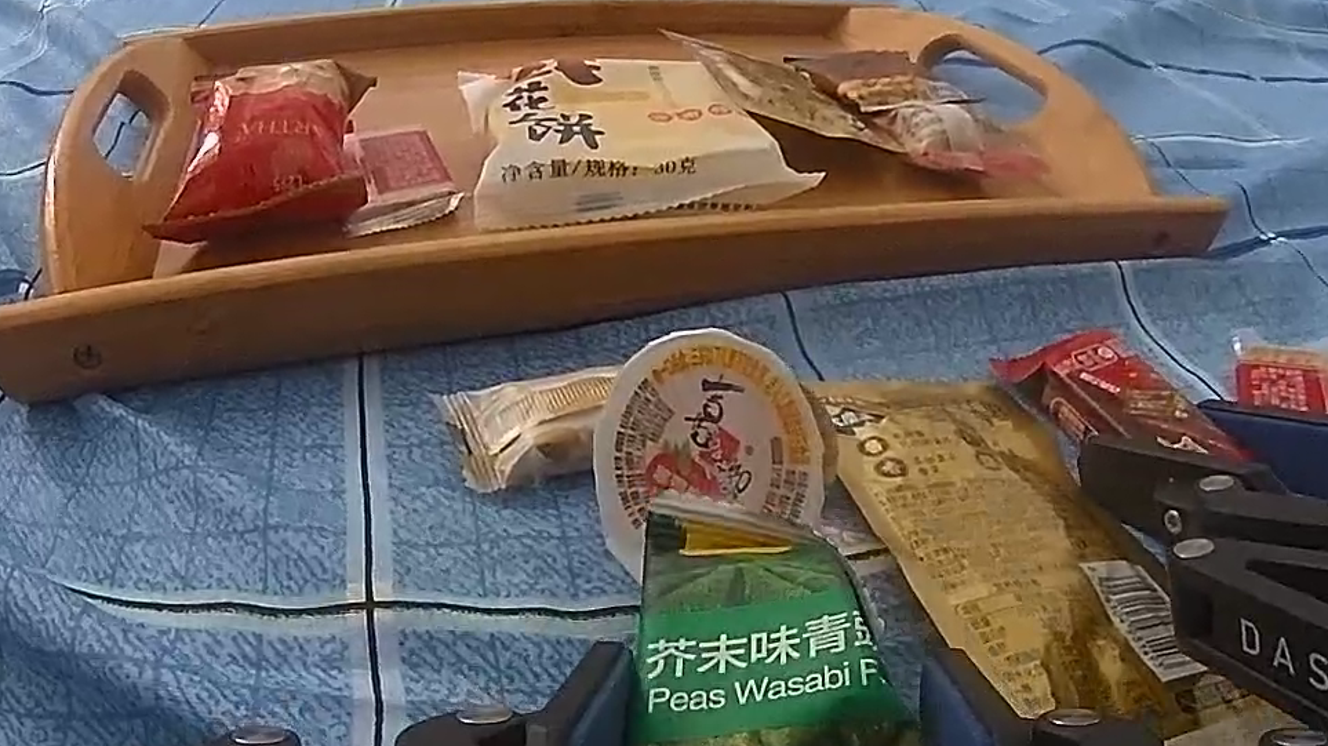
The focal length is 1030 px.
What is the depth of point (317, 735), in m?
0.146
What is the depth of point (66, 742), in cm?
13.1
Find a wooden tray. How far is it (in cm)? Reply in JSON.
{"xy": [571, 301], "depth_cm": 25.1}
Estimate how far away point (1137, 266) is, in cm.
30.8
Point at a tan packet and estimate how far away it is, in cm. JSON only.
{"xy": [530, 425], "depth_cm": 20.5}
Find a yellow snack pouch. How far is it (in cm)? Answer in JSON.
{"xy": [1012, 549], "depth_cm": 18.9}
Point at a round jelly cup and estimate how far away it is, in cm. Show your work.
Pixel: (709, 446)
Opposite edges: (594, 474), (813, 411)
Span in the image = √((813 - 594)² + (474 - 411)²) = 228 px
Real span ≈ 4.1 cm
Depth = focal length · real span / span in the image = 1030 · 4.1 / 228 = 18.5 cm
